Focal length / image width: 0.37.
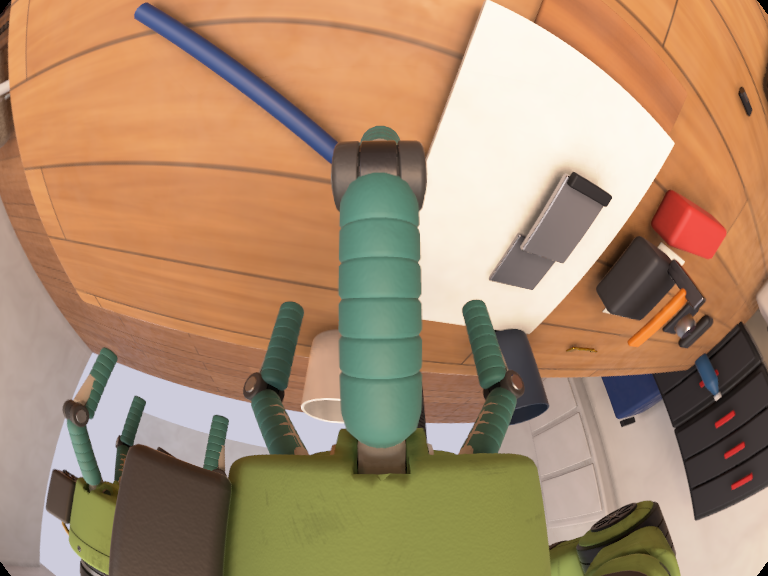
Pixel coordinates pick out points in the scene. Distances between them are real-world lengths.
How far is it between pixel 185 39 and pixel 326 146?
0.450ft

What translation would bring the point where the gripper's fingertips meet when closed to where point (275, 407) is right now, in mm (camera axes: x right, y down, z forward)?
(-44, 60, -28)

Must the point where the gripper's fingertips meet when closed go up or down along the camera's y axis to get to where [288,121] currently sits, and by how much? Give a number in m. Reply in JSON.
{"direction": "up", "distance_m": 0.101}

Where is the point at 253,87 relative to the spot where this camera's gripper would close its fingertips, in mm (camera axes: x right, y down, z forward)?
(-85, -121, 7)

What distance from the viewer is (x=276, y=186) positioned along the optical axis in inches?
8.31

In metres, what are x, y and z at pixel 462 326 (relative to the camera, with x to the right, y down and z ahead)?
(0.099, 0.049, 0.348)

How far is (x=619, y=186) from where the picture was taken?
185mm

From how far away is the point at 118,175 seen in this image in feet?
0.59

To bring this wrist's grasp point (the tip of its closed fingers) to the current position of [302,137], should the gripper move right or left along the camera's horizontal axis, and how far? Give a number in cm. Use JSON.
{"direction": "left", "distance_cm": 5.5}

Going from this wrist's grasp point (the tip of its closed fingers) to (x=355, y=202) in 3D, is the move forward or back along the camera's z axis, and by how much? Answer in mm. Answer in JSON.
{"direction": "back", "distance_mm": 90}

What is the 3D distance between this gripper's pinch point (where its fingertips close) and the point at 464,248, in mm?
136

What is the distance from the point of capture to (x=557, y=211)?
0.19 m

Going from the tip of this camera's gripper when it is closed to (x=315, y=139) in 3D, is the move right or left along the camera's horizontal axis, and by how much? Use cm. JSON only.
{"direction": "left", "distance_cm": 4.6}

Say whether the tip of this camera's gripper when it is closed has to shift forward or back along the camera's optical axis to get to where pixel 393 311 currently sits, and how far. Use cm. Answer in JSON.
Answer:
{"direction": "back", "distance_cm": 9.2}

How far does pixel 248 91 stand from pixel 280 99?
0.93 inches

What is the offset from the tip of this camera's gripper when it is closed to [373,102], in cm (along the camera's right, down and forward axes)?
(-0.6, -11.7, 3.5)

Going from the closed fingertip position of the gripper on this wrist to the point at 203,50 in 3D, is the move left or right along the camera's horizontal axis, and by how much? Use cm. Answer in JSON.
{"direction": "left", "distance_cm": 11.9}

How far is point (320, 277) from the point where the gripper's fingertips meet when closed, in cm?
16.5

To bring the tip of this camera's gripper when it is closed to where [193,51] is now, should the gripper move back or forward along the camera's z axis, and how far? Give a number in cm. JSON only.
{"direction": "back", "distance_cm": 2.1}
